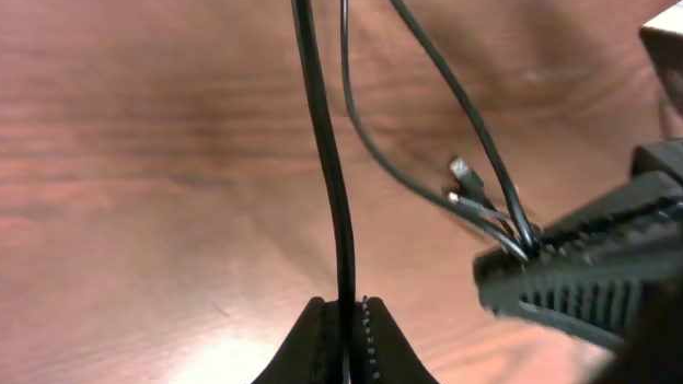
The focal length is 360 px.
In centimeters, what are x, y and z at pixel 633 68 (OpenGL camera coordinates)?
(31.8, 13.5, -37.9)

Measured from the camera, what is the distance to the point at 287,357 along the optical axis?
6.3cm

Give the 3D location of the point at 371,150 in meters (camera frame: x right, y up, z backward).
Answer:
(0.023, 0.032, -0.273)

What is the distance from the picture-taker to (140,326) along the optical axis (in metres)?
0.21

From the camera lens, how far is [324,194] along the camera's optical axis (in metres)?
0.26

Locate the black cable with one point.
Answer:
[326,159]

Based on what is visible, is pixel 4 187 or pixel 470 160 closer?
pixel 4 187

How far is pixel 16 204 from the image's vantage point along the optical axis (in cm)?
20.3

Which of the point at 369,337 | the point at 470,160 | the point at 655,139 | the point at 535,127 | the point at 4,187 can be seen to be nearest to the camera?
the point at 369,337

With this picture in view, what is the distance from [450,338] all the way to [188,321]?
18.9 centimetres

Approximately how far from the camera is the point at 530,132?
323mm

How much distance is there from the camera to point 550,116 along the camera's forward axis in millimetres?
333

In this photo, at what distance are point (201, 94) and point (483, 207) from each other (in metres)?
0.23

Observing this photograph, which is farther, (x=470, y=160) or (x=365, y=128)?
(x=470, y=160)

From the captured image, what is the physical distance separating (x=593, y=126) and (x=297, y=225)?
0.31m

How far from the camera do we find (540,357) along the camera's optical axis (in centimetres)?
29.5

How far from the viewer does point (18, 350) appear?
19.5cm

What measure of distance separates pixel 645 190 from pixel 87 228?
0.28 metres
